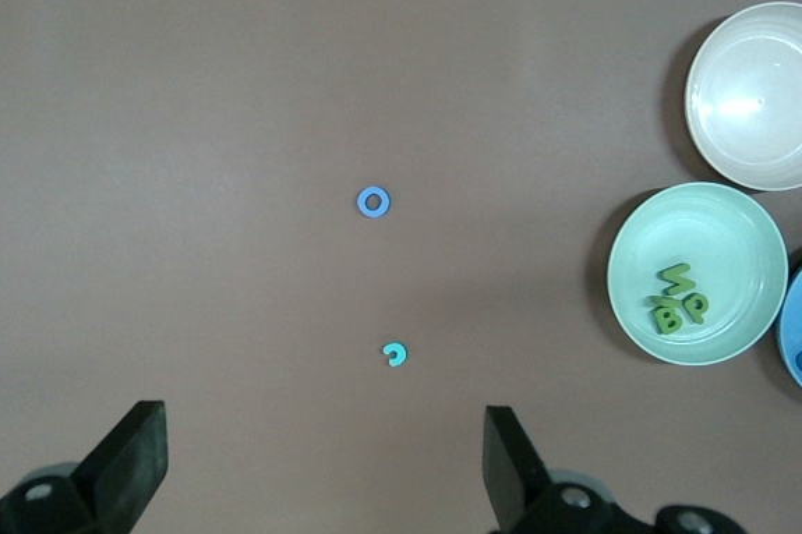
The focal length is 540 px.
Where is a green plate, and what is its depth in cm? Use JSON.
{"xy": [705, 225], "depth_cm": 59.4}
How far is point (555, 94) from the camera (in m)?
0.59
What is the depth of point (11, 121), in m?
0.57
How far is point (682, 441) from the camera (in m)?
0.61
